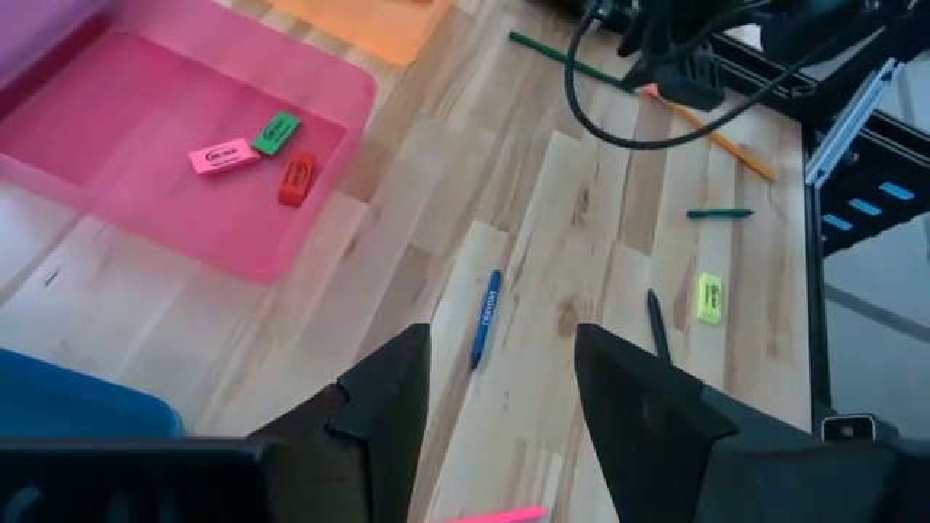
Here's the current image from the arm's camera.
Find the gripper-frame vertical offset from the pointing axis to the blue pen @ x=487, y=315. down 0.116 m
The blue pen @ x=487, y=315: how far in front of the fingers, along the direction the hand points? 0.255 m
